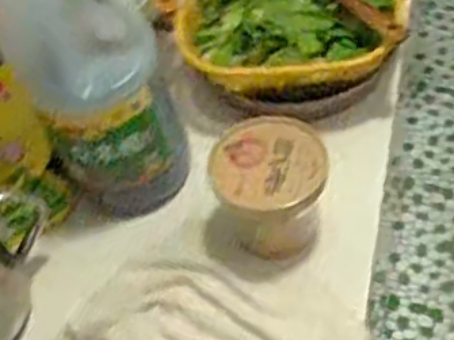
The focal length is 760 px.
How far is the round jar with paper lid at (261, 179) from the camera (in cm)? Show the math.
Edge pixels: (269, 116), (269, 260)
Real span ≈ 12.8 cm
Apparent span = 260 - 116 = 144 px
Depth = focal length * real span / apparent span = 760 * 12.8 / 144 = 67.6 cm
